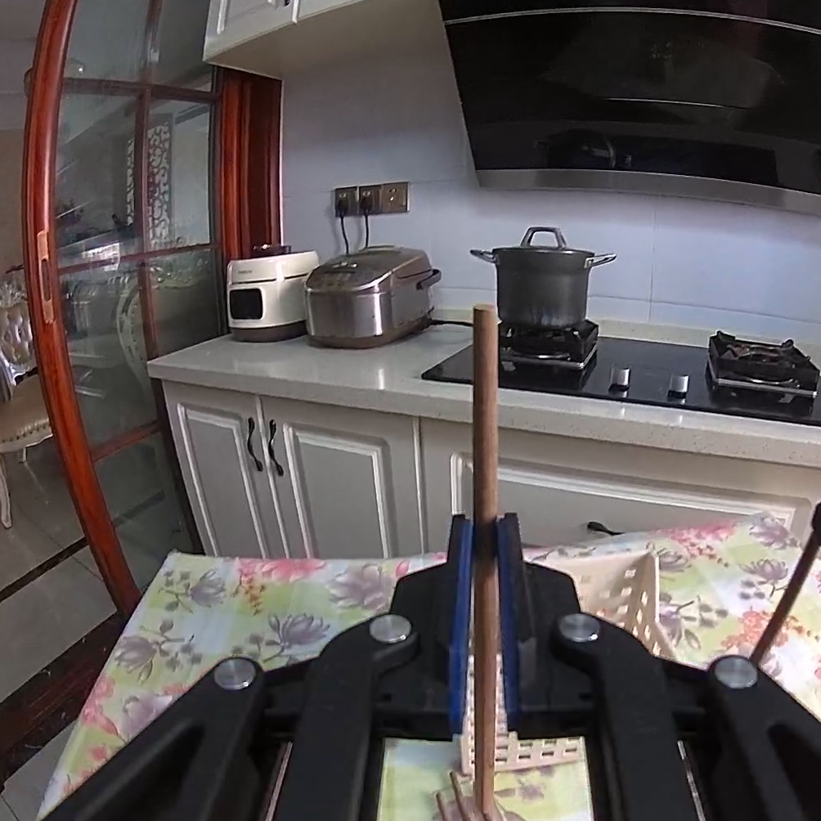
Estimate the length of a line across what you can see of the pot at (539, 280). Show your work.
Actual span ≈ 25.1 cm
Opposite edges: (471, 250), (587, 300)
Span in the image = √((587 − 471)² + (300 − 250)²) = 126 px
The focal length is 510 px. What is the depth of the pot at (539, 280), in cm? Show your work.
Depth = focal length × actual span ÷ span in the image = 510 × 25.1 ÷ 126 = 101.6 cm
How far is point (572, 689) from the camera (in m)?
0.065
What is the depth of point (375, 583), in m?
0.513
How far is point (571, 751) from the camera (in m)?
0.299
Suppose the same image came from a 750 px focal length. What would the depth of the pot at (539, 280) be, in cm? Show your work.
Depth = focal length × actual span ÷ span in the image = 750 × 25.1 ÷ 126 = 149.4 cm
